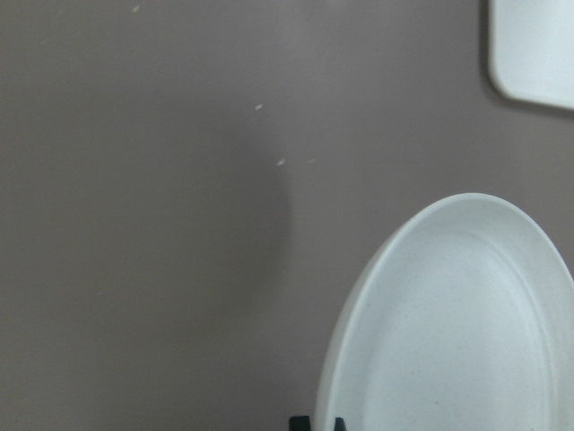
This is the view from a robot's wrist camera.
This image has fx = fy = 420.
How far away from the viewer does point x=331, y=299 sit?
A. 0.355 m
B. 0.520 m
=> A
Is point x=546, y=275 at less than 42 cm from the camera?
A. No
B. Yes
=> B
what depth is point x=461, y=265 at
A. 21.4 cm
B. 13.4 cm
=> A
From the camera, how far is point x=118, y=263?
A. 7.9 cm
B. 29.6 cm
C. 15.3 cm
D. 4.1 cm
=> B
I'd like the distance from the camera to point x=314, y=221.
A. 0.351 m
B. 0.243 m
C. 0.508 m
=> A
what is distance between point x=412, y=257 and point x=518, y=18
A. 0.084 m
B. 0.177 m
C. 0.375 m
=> C
